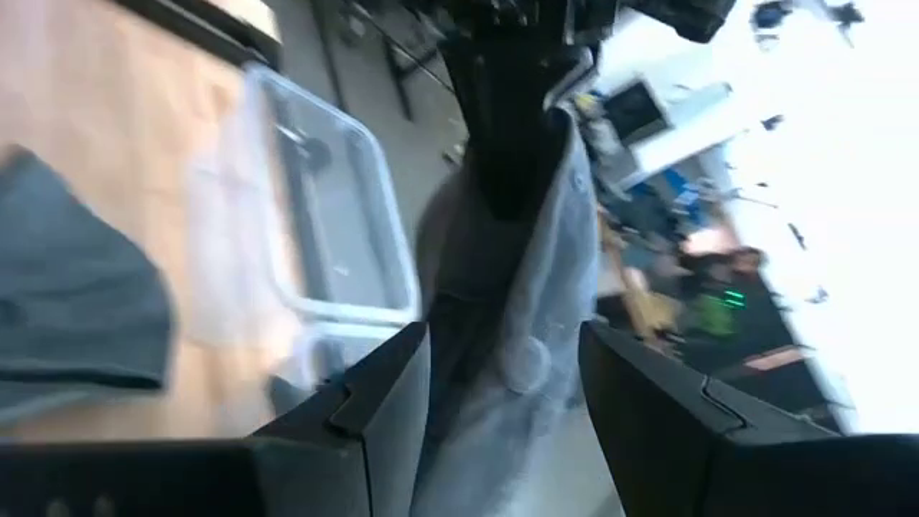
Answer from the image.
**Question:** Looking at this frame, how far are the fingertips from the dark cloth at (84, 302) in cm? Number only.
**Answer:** 39.0

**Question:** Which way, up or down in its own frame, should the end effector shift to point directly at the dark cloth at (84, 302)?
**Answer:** down

